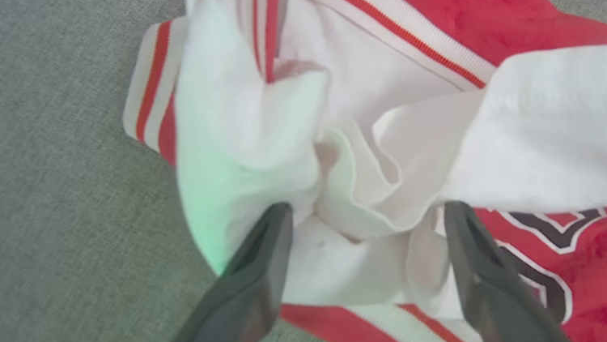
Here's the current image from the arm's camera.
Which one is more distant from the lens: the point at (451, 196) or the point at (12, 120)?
point at (12, 120)

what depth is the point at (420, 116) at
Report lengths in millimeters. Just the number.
117

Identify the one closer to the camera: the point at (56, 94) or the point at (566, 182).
point at (566, 182)

